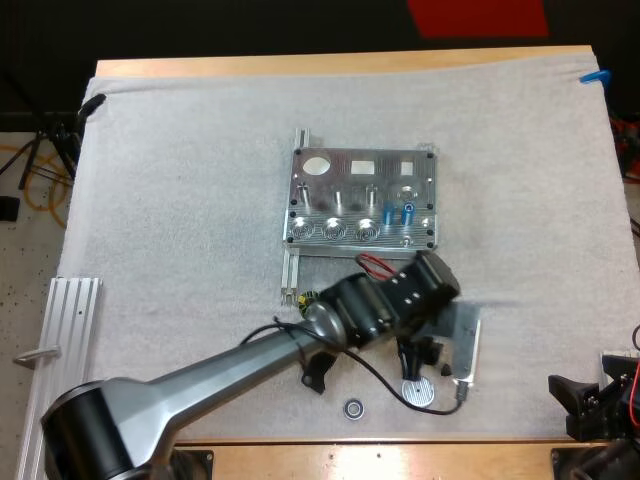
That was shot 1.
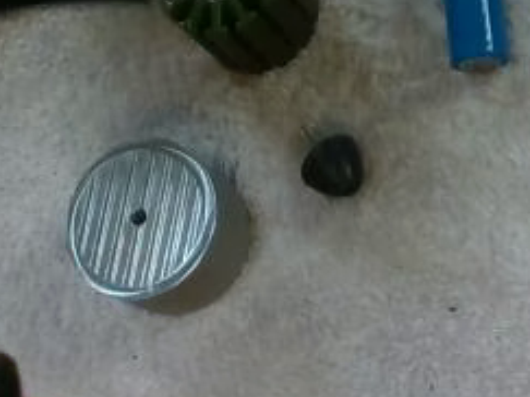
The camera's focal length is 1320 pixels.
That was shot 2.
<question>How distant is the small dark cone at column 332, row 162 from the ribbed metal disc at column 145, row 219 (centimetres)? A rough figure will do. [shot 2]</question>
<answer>6 centimeters</answer>
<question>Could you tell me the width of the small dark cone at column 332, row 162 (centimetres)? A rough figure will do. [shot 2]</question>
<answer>2 centimeters</answer>
